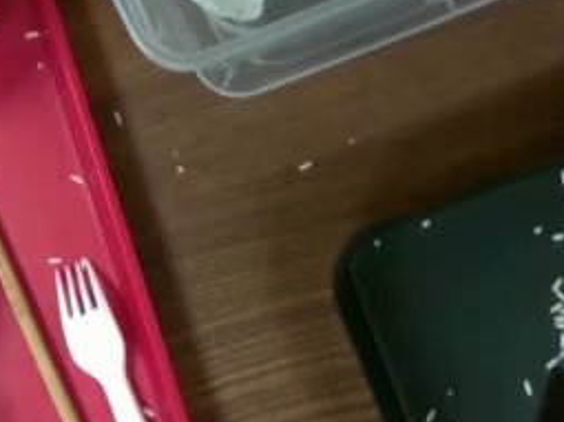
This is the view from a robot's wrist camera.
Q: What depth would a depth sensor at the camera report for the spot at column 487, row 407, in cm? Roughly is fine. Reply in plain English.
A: The picture puts the spot at column 487, row 407 at a depth of 33cm.
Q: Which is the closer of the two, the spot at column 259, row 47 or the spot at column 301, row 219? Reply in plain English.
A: In the depth comparison of the spot at column 259, row 47 and the spot at column 301, row 219, the closer one is the spot at column 259, row 47.
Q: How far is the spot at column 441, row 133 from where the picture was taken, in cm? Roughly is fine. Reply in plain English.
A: Along the camera's viewing axis, the spot at column 441, row 133 is 33cm out.
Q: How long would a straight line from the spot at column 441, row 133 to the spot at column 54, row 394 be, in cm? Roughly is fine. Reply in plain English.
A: The 3D distance between the spot at column 441, row 133 and the spot at column 54, row 394 comes to 21cm.
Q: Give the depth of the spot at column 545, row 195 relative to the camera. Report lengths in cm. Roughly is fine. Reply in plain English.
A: Along the camera's viewing axis, the spot at column 545, row 195 is 33cm out.
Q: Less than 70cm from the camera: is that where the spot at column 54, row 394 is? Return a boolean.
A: true
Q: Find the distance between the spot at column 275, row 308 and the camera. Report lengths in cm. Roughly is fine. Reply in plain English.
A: In camera coordinates, the spot at column 275, row 308 has a depth of 33cm.
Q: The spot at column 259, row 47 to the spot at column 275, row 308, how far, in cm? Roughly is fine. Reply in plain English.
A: The vector from the spot at column 259, row 47 to the spot at column 275, row 308 has a length of 14cm.
